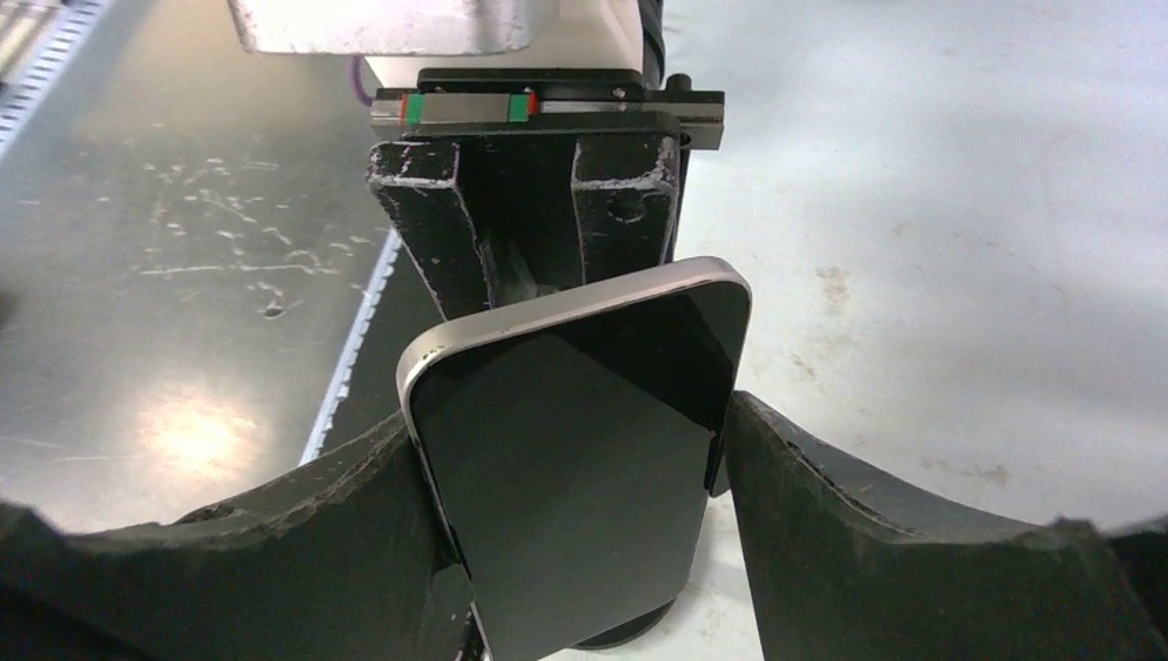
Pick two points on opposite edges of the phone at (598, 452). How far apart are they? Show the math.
True size: about 6.5 cm
Endpoints: (439, 509), (727, 407)
Apparent size = sqrt((727 - 439)^2 + (509 - 407)^2) = 306 px
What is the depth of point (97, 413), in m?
0.380
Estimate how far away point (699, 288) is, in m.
0.108
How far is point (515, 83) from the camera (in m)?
0.127
